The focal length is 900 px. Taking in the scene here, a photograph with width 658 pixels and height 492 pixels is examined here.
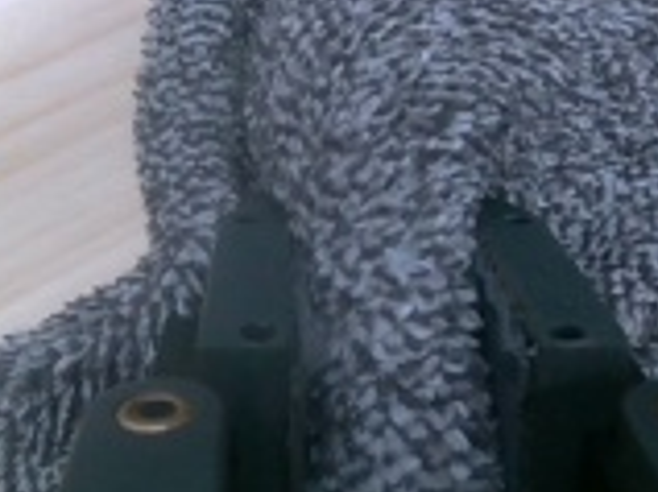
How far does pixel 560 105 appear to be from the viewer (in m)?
0.10

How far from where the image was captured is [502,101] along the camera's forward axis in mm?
96

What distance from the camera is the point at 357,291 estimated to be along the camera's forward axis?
0.08 meters

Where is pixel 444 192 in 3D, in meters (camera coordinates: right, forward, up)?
(0.011, 0.089, 0.005)

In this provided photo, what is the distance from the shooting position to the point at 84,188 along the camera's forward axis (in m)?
0.21

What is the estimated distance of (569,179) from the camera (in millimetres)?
97

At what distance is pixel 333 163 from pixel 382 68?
0.01 m

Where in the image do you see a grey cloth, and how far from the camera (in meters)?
[569,31], 0.101 meters

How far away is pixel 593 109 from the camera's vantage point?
100 millimetres

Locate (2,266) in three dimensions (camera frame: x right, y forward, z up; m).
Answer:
(-0.072, 0.195, -0.005)

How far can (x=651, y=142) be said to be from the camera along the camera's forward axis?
3.96 inches

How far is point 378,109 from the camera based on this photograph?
0.09 m
